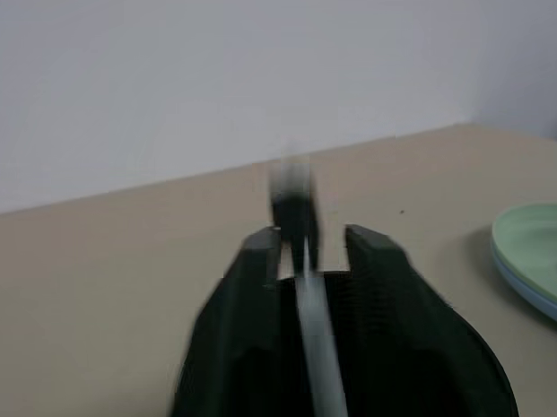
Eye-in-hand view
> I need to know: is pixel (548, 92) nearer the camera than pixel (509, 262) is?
No.
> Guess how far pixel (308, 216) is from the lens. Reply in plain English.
Roughly 4.0 inches from the viewpoint.
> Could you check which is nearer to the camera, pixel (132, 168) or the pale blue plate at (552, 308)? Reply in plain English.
The pale blue plate at (552, 308) is in front.
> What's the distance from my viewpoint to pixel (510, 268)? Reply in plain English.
The depth is 10.1 inches.
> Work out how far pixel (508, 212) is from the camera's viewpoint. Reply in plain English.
Estimated at 12.5 inches.
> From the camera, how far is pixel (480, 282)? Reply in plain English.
Close to 10.8 inches.
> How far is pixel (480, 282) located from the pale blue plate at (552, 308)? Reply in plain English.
About 2.0 inches apart.
